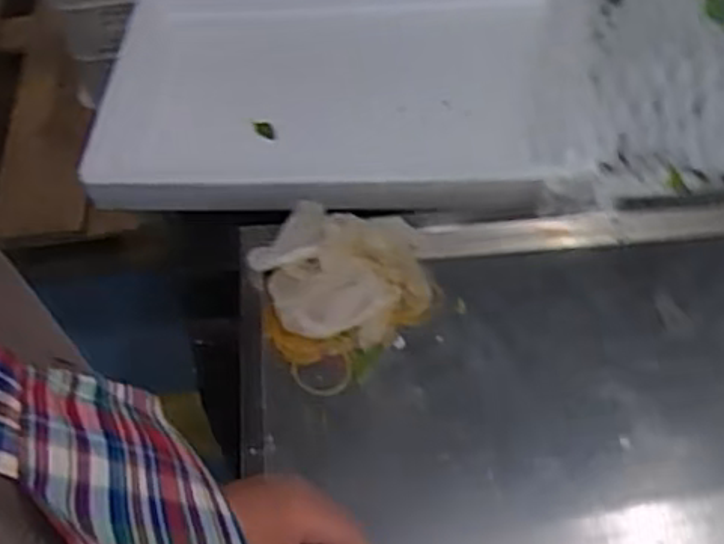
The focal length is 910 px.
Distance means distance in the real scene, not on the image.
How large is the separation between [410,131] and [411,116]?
1.6cm

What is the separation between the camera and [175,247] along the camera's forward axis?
1.586 metres

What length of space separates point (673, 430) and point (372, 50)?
0.483 m

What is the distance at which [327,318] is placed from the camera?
2.280ft

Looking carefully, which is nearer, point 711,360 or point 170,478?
point 170,478

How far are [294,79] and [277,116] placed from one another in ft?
0.164

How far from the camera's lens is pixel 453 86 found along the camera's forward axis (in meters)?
0.863

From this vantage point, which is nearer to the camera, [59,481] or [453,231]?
[59,481]

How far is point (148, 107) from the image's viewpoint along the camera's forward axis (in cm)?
85.6

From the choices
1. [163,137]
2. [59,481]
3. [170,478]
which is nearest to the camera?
[59,481]

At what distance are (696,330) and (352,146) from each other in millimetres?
354

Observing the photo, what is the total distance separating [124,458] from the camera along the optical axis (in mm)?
301

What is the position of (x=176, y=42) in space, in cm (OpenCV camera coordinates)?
(-18.4, -22.7, 90.2)

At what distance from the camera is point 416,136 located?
0.857 metres

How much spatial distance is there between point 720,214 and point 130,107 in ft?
1.745

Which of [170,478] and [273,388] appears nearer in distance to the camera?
[170,478]

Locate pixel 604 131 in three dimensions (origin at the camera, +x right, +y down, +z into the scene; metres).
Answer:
(0.210, -0.121, 0.798)

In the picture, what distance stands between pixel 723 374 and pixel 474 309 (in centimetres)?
18.6

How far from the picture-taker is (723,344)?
0.683 m

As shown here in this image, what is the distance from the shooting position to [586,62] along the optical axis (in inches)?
32.19

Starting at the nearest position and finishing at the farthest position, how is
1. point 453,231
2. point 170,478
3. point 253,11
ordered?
point 170,478, point 453,231, point 253,11

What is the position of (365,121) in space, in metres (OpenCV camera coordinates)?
(0.003, -0.143, 0.869)

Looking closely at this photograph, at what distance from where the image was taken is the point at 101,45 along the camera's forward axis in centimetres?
121.5
